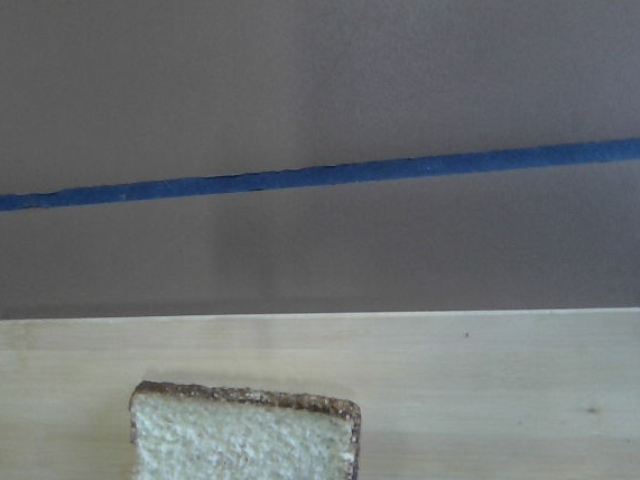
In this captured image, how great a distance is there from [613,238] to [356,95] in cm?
14.3

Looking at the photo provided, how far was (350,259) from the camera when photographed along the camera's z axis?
265mm

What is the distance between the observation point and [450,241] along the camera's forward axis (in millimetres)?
257

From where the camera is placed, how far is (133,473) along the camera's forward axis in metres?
0.25

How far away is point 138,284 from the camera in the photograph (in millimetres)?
284

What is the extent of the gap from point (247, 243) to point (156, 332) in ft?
0.21

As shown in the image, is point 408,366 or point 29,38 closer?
point 408,366

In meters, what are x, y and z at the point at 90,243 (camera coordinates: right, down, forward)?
(-0.129, 0.002, 0.291)

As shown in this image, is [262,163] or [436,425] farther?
[262,163]

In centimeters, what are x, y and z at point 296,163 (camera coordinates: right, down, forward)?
(-1.2, -4.0, 27.4)

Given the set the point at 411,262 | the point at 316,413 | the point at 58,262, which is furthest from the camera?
the point at 58,262

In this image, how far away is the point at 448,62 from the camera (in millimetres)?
264

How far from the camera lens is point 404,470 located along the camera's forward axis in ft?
0.79

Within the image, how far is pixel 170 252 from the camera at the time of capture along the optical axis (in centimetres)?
28.2

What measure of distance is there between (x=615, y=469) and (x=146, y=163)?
0.902 feet

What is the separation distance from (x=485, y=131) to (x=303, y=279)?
118 mm

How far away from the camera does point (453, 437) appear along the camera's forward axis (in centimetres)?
23.7

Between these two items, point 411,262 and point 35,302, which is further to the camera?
point 35,302

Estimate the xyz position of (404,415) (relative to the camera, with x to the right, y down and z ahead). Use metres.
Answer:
(0.039, 0.082, 0.242)

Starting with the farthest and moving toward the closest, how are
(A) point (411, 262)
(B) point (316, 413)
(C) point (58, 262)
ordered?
(C) point (58, 262) > (A) point (411, 262) > (B) point (316, 413)

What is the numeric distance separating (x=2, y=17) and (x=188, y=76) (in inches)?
5.05

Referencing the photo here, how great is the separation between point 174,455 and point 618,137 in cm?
26.0

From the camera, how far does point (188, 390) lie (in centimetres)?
25.1
